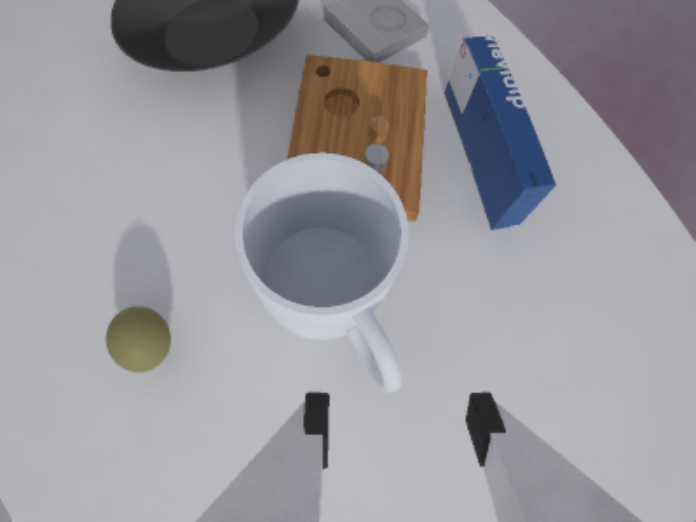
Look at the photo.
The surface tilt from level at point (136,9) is 49 degrees.
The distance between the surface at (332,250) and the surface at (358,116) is 0.097 meters.
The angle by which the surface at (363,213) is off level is 88 degrees.
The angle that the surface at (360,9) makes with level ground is 0 degrees.
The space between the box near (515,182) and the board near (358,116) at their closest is 0.015 meters.
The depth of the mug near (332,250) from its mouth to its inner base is 0.086 meters.
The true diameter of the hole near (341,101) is 0.025 meters.
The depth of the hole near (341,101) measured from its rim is 0.008 meters.
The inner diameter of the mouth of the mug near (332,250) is 0.076 meters.
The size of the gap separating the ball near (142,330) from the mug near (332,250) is 0.058 meters.
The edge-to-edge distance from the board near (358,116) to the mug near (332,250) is 0.009 meters.
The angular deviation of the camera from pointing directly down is 18 degrees.
